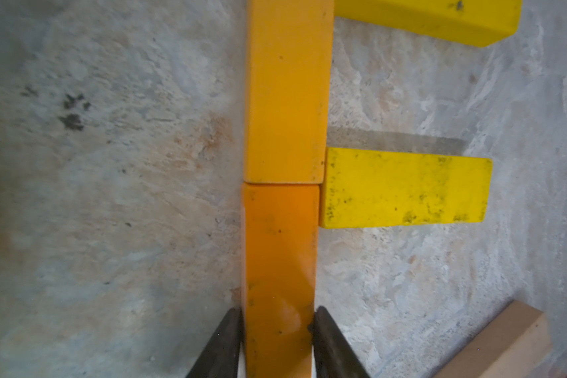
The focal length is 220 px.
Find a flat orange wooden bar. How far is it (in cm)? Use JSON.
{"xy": [280, 256], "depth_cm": 7.9}
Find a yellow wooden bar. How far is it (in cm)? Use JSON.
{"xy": [405, 192], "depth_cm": 9.3}
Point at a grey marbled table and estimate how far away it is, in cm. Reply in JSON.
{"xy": [106, 186], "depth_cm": 7.5}
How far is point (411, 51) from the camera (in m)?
0.100
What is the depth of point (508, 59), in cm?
11.6
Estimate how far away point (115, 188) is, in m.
0.076
